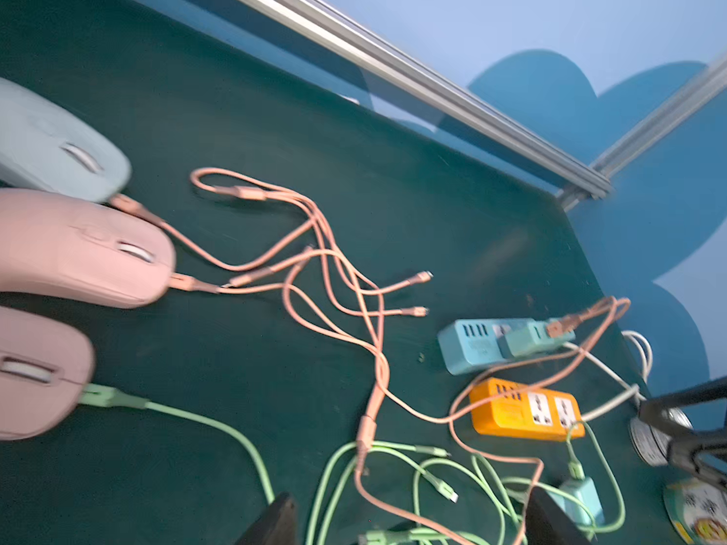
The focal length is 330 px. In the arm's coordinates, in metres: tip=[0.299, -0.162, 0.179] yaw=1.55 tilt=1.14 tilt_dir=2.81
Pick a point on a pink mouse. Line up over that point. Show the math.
Pink mouse: at (56, 250)
Going straight down, the gripper lands at: (269, 516)
Gap right in the picture ~ -0.150 m
Gap up in the picture ~ 0.117 m
Picture right, in the arm's axes = (cos(yaw), sin(yaw)) = (cos(1.55), sin(1.55)) = (0.021, 1.000)
Picture up, in the arm's axes = (-sin(yaw), cos(yaw)) = (-1.000, 0.021)
Move = gap right * picture right + gap up * picture up = -0.150 * (0.021, 1.000) + 0.117 * (-1.000, 0.021) = (-0.120, -0.148) m
New position = tip + move = (0.299, -0.162) + (-0.120, -0.148) = (0.179, -0.310) m
Length of the move = sqrt((-0.120)**2 + (-0.148)**2) = 0.191 m
Already lined up (within 0.02 m)? 0.191 >= 0.02, so no
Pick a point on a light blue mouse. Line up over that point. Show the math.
Light blue mouse: at (24, 137)
Going straight down, the gripper lands at: (269, 516)
Gap right in the picture ~ -0.197 m
Gap up in the picture ~ 0.186 m
Picture right, in the arm's axes = (cos(yaw), sin(yaw)) = (cos(1.55), sin(1.55)) = (0.021, 1.000)
Picture up, in the arm's axes = (-sin(yaw), cos(yaw)) = (-1.000, 0.021)
Move = gap right * picture right + gap up * picture up = -0.197 * (0.021, 1.000) + 0.186 * (-1.000, 0.021) = (-0.190, -0.193) m
New position = tip + move = (0.299, -0.162) + (-0.190, -0.193) = (0.109, -0.355) m
Length of the move = sqrt((-0.190)**2 + (-0.193)**2) = 0.271 m
Already lined up (within 0.02 m)? 0.271 >= 0.02, so no
